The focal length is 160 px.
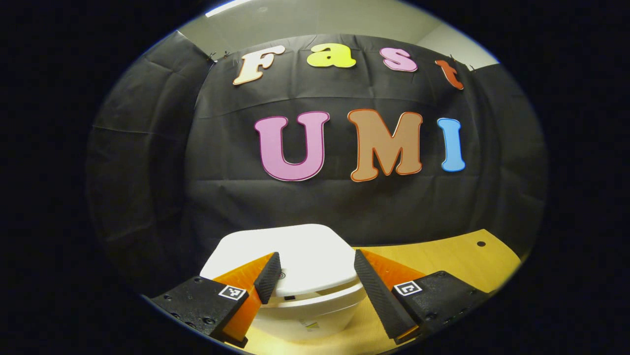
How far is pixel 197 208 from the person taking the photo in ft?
2.096

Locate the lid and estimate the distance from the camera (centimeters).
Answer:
[305, 251], 18.2 centimeters

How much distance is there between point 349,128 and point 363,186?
0.853 ft

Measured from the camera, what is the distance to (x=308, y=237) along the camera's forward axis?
222 mm

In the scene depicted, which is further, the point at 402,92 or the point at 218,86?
the point at 218,86

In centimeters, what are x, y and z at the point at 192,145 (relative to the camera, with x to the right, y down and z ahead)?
(-63.7, -19.8, 60.9)

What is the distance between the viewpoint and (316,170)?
59.3cm

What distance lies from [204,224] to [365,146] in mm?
888

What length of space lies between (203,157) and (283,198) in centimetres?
46.8

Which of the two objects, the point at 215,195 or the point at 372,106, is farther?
the point at 215,195

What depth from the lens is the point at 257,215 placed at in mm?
641

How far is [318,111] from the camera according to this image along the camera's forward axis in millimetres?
555

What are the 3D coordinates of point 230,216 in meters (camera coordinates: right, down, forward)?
(-0.403, 0.203, 0.647)

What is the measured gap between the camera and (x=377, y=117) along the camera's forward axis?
50.9 cm

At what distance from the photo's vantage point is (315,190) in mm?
607

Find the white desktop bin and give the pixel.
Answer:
(307, 315)

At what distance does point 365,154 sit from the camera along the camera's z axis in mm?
556

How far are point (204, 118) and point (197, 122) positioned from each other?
57 mm
